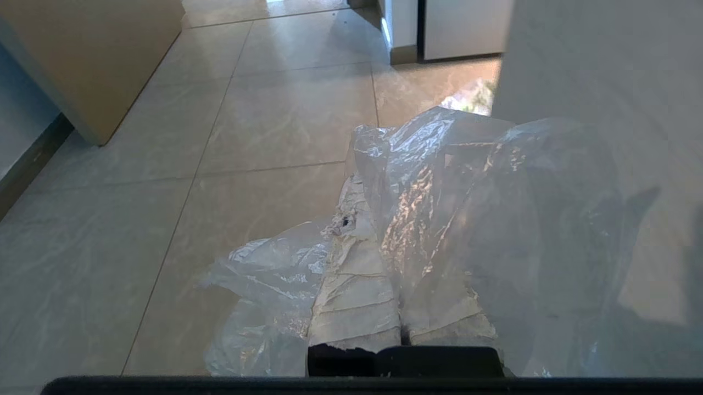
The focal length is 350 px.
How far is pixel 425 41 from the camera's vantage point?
4.562 feet

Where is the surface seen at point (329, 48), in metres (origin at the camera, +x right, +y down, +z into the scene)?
(-0.108, -0.705, 1.650)

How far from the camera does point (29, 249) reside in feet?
3.306

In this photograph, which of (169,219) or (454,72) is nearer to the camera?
(169,219)

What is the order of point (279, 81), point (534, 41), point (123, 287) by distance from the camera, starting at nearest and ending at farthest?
point (534, 41), point (123, 287), point (279, 81)

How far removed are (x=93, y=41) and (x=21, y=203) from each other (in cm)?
62.5

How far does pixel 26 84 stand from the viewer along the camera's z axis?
1245mm

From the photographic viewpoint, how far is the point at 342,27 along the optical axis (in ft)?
5.879

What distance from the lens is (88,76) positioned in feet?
4.104

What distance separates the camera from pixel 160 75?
1643 millimetres

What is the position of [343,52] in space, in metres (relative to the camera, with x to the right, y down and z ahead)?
(-0.040, -0.662, 1.602)

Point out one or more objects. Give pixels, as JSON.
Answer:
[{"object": "trash bag", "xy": [467, 219]}]

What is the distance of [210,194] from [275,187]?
20.3 cm

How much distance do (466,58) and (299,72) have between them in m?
0.702

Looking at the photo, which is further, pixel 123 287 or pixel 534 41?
pixel 123 287

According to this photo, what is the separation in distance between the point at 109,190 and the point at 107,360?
59.5 cm

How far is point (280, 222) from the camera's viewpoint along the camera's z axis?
0.981 m

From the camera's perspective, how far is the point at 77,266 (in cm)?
95.2
